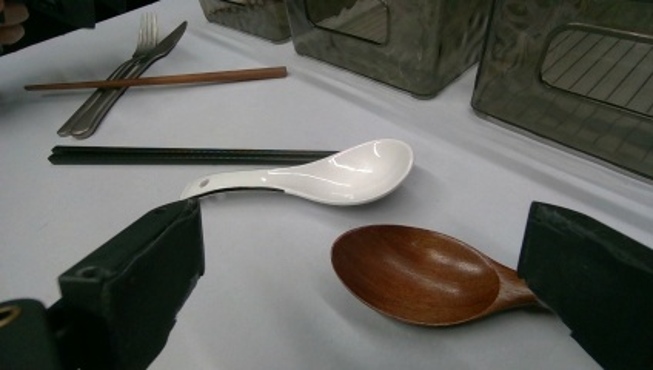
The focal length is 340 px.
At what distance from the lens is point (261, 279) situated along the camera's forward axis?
15.3cm

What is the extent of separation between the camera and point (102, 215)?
20.1cm

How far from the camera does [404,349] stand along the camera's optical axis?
12.4 cm

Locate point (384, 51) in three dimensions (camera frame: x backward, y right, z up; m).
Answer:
(-0.229, 0.040, 0.091)

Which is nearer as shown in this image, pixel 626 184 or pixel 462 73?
pixel 626 184

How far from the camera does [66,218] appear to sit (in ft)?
0.67

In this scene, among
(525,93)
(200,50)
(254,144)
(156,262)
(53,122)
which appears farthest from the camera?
(200,50)

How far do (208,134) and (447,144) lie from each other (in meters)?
0.16

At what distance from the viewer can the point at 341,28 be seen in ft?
1.08

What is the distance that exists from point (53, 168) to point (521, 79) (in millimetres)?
313

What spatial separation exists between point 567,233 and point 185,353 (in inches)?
5.48

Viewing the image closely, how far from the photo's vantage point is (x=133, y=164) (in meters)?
0.23

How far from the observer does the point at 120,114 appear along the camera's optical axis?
0.930 ft

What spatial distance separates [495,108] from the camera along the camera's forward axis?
198 mm

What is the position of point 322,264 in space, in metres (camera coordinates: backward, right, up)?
(-0.154, -0.002, -0.036)

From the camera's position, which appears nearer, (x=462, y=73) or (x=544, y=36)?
(x=544, y=36)

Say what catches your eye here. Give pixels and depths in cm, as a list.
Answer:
- wooden spoon (416, 273): 13.3 cm

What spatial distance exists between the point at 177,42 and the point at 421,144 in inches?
12.52
